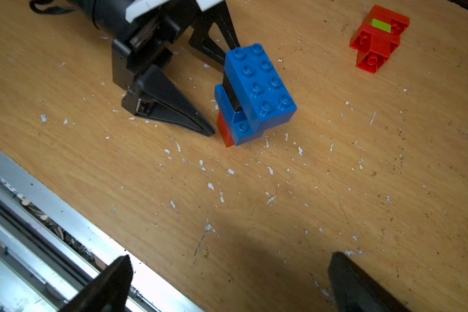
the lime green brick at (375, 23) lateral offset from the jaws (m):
right 0.24
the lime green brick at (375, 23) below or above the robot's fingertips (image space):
above
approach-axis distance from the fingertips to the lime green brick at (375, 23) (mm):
322
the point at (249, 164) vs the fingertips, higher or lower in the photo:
higher
